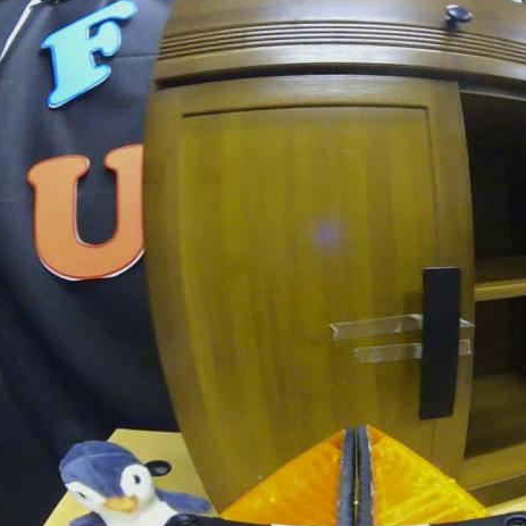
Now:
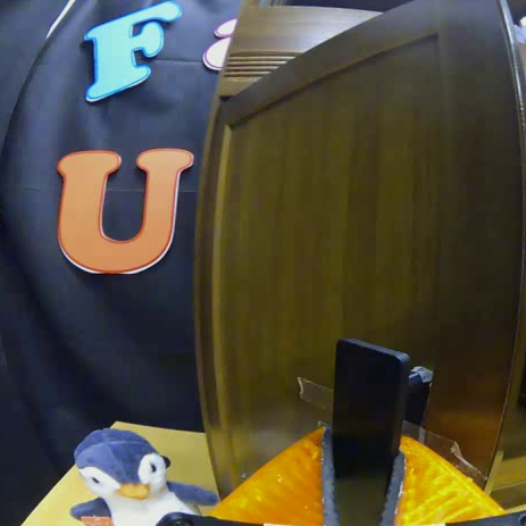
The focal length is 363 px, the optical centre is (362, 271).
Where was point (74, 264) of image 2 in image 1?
[54, 273]
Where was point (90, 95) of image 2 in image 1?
[52, 102]
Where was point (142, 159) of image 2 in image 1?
[110, 159]
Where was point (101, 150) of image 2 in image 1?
[69, 155]
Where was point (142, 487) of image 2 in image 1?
[128, 500]
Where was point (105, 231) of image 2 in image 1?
[80, 236]
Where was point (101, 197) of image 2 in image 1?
[73, 202]
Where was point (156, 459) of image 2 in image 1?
[139, 470]
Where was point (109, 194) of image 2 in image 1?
[81, 199]
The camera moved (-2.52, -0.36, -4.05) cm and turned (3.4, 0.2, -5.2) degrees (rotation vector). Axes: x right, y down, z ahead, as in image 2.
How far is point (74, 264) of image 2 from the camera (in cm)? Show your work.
In image 1: (54, 273)
Lens distortion: too large to triangulate
Depth ≈ 56.6 cm
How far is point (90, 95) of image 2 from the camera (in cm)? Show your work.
In image 1: (52, 102)
Lens distortion: too large to triangulate
Depth ≈ 55.1 cm
